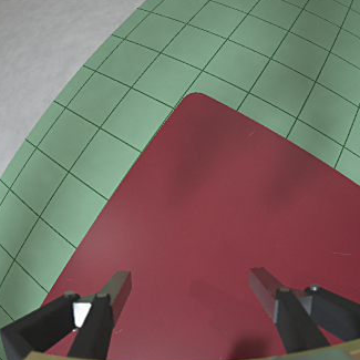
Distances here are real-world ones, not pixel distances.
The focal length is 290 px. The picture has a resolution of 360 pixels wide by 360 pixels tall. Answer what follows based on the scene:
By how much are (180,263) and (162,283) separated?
0.069ft

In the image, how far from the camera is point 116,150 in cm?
24.9

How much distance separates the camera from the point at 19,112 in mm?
1120

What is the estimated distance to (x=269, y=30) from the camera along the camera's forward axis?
0.889 ft

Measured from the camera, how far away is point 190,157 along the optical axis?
23.8 cm

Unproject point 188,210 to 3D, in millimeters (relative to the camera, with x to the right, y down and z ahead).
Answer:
(7, 24, 226)

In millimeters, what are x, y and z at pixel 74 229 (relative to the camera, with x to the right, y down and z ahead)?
(-91, 43, 234)

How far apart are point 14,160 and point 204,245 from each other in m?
0.209

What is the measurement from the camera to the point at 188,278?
0.211 metres

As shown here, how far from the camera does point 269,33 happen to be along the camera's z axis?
0.884ft

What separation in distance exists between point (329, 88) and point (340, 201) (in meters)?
0.113

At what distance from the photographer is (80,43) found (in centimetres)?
118.7

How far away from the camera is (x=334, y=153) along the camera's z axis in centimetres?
22.6

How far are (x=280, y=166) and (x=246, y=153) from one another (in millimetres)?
31

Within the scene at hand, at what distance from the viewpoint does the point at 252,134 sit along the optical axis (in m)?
0.237

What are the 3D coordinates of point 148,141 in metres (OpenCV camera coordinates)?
(-0.027, -0.034, 0.248)
